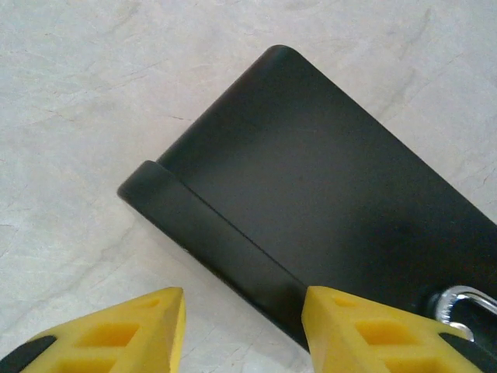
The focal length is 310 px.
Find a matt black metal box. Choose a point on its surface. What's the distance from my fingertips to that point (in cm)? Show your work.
Where the fingertips would meet: pixel (246, 303), depth ≈ 9.3 cm
Matt black metal box: pixel (311, 194), depth ≈ 10.3 cm
Ahead = object depth - fingertip depth = 10.3 - 9.3 = 1.0 cm
Right of the fingertips ≈ 2.2 cm
Down from the fingertips ≈ -3.3 cm
Straight-line distance = √(ahead² + right² + down²) = √(1.0² + 2.2² + (-3.3)²) = 4.1 cm
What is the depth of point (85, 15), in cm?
28.6
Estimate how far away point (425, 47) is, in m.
0.37
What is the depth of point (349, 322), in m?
0.07
